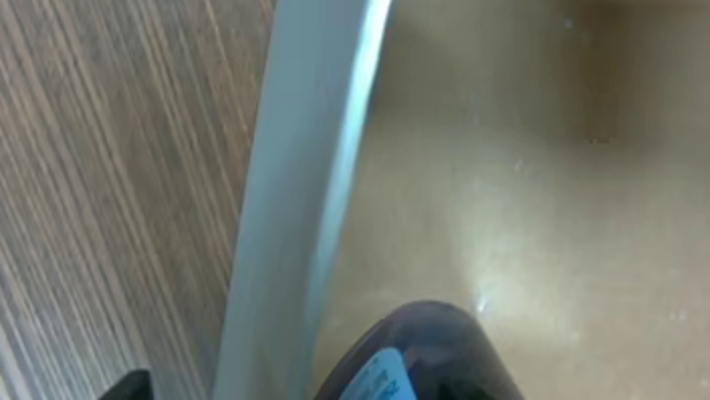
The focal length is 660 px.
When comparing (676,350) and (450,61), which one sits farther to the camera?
(676,350)

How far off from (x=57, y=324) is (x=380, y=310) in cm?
9.1

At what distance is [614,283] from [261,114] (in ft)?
0.410

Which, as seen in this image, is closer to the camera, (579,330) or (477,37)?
(477,37)

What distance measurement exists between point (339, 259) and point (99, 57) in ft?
0.278

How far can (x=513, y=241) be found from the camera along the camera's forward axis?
7.85 inches

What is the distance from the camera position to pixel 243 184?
0.176 meters

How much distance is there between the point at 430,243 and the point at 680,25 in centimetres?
9.5

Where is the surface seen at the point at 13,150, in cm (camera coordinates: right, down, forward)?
(-8.7, -1.3, 16.1)

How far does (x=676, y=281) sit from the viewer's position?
0.216 meters

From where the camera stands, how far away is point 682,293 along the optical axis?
218 millimetres

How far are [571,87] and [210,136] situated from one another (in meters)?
0.102

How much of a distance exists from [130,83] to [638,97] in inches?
5.63

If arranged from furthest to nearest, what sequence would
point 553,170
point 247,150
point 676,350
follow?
1. point 676,350
2. point 553,170
3. point 247,150

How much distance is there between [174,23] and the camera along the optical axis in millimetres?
161

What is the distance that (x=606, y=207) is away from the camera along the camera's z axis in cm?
20.2

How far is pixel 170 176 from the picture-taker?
172 mm

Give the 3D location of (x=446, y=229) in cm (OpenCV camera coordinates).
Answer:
(2.6, 0.8, 19.3)

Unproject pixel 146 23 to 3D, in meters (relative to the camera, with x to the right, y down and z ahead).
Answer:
(-0.052, -0.044, 0.159)

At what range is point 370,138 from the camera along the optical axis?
0.590 feet

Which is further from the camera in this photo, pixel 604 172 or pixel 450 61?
pixel 604 172

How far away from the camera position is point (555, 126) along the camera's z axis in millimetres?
191

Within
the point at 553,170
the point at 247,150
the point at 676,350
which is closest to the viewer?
the point at 247,150
